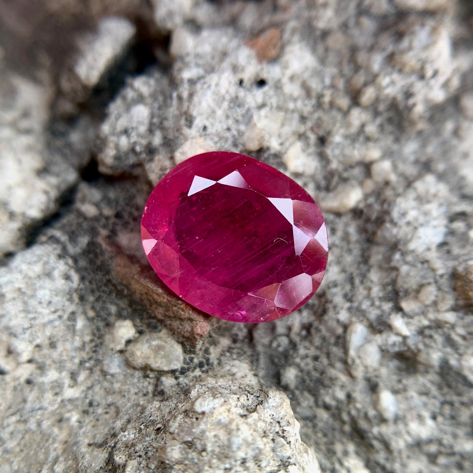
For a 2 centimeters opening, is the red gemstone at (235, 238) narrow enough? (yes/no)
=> yes
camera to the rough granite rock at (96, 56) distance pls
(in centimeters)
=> 4.0 centimeters
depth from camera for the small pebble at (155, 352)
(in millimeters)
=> 36 millimeters
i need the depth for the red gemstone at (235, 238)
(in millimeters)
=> 35 millimeters
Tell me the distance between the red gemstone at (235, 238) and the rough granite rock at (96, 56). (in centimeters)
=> 1.5 centimeters
